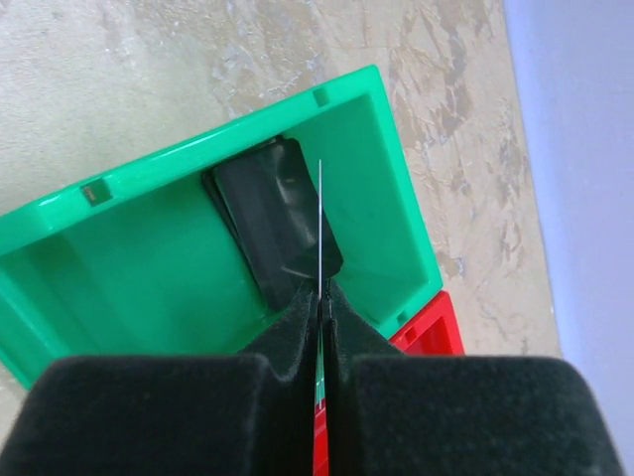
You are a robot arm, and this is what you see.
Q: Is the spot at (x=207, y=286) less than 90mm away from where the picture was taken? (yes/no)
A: No.
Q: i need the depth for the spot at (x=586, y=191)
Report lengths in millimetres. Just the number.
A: 399
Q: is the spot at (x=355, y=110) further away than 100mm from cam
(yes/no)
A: Yes.
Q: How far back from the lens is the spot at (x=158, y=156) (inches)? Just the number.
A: 4.9
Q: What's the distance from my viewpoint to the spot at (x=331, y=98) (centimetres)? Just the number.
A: 15.9
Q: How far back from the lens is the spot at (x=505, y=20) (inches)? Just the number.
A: 14.2
